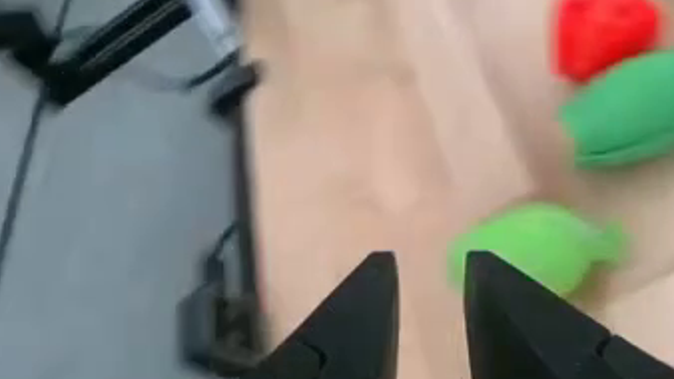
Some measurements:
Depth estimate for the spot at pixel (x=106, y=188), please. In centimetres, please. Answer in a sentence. Relative to the camera, the spot at pixel (x=106, y=188) sits at a depth of 245.7 cm.
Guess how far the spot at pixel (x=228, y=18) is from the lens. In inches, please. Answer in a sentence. The estimated depth of the spot at pixel (x=228, y=18) from the camera is 25.7 in.
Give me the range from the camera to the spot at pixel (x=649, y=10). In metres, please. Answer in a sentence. The range from the camera to the spot at pixel (x=649, y=10) is 0.327 m.
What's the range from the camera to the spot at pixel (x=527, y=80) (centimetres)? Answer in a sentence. The estimated depth of the spot at pixel (x=527, y=80) from the camera is 39.6 cm.
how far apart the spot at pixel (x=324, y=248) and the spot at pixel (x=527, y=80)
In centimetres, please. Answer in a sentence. A straight line from the spot at pixel (x=324, y=248) to the spot at pixel (x=527, y=80) would be 17.4 cm long.
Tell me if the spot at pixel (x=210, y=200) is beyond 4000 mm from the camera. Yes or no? no
